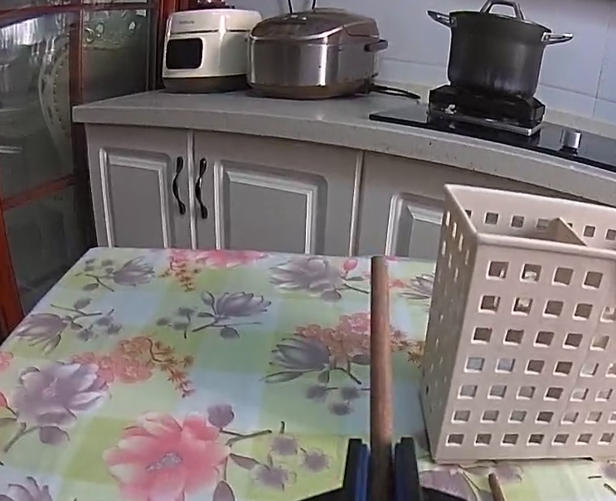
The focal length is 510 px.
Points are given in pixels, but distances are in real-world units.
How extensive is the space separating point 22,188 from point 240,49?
69.9cm

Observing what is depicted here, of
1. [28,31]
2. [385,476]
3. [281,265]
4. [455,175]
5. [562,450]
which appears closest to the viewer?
[385,476]

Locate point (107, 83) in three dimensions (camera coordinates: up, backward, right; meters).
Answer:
(0.532, -1.458, -0.631)

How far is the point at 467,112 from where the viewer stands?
952 millimetres

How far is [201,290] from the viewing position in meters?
0.48

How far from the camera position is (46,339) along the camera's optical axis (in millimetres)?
398

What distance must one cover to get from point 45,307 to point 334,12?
3.193ft

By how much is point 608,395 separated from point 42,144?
146.5 cm

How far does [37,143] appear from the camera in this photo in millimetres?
1291

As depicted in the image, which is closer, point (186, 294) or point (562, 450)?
point (562, 450)

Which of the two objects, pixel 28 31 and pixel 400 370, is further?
pixel 28 31

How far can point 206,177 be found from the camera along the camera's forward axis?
3.463ft

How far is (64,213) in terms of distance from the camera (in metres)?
1.44

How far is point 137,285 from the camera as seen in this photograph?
0.49 m

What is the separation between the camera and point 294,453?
29.1cm

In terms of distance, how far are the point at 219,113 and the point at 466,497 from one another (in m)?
0.86

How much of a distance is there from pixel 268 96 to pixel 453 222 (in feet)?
3.19

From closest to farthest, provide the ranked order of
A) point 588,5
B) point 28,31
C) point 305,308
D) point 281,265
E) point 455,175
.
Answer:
point 305,308
point 281,265
point 455,175
point 588,5
point 28,31

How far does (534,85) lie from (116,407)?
949 mm

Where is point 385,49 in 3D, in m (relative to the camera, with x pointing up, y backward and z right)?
(0.568, -1.348, 0.199)

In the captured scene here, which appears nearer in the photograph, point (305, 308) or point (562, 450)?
point (562, 450)

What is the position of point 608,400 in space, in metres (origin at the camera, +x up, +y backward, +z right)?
(-0.083, -0.252, 0.174)

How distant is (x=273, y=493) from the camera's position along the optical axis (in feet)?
0.86
